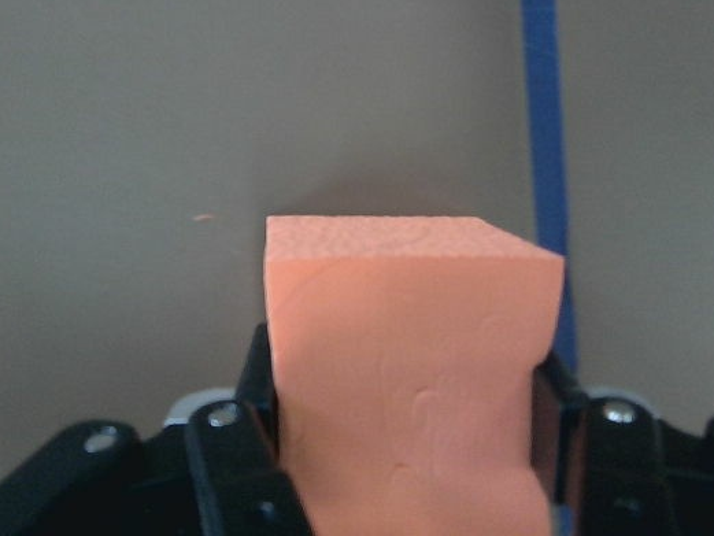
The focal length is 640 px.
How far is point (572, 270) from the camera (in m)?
0.199
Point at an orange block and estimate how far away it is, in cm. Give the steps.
Pixel: (414, 322)
Edge pixels: (274, 376), (531, 376)
Span in pixels = 531 - 274 = 257 px
True span ~ 5.3 cm
Depth = focal length * true span / span in pixels = 640 * 5.3 / 257 = 13.2 cm
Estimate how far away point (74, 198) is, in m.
0.200
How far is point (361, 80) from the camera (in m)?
0.194
